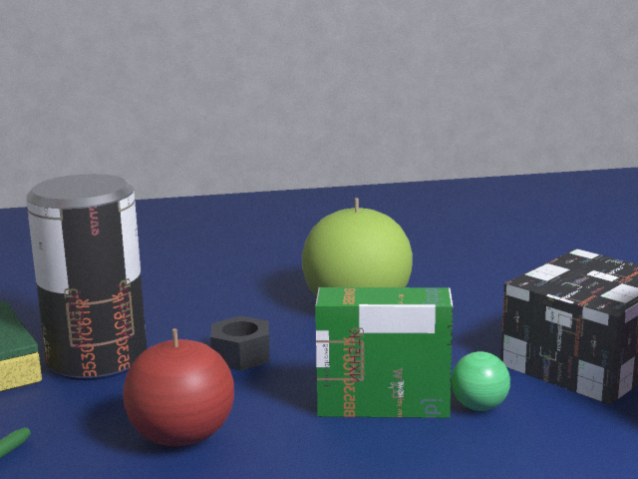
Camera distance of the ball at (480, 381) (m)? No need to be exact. approx. 0.57 metres
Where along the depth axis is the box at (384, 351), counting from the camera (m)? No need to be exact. approx. 0.57 metres
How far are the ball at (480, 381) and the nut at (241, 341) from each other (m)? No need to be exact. approx. 0.16 metres
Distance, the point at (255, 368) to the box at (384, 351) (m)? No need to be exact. approx. 0.11 metres
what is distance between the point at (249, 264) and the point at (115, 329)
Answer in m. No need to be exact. approx. 0.22 metres
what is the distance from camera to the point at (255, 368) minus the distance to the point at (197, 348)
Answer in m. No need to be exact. approx. 0.10 metres
